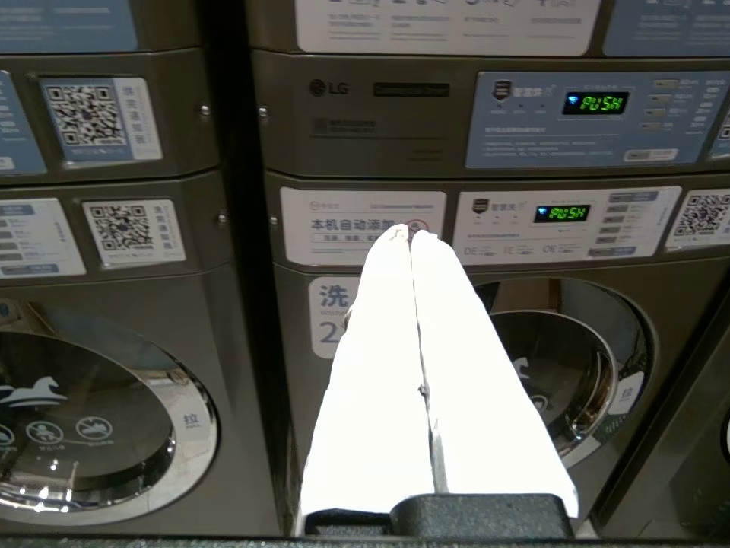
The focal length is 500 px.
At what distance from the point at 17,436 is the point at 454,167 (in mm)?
792

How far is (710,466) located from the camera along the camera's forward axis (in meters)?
0.98

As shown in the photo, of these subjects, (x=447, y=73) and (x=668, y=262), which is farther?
(x=668, y=262)

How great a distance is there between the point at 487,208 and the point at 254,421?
0.53 m

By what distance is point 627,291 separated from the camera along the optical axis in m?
0.71

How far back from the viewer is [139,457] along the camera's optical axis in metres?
0.85

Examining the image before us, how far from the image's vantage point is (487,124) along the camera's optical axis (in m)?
0.53

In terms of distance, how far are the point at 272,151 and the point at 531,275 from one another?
0.37 m

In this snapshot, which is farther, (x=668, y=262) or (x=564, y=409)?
(x=564, y=409)

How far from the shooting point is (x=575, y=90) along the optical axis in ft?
1.70

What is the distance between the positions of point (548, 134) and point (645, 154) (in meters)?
0.13

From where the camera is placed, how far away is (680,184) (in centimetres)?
60.6

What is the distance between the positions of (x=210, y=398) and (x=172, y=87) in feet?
1.55

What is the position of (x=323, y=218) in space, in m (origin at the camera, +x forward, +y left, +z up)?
(0.594, 0.049, 0.065)

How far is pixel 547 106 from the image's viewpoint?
524mm

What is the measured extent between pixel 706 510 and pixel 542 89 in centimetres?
108.5

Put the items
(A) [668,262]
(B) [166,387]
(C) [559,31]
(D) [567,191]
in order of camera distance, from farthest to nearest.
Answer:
(B) [166,387] > (A) [668,262] > (D) [567,191] > (C) [559,31]

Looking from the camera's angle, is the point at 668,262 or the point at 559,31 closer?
the point at 559,31

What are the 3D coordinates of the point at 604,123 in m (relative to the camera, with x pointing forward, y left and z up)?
(0.542, -0.260, 0.163)

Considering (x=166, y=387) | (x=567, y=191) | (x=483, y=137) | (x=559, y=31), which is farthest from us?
(x=166, y=387)

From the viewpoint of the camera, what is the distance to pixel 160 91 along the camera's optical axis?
1.645 ft

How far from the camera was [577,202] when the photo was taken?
0.60 m

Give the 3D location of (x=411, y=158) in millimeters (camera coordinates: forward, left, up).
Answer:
(550, -51, 126)
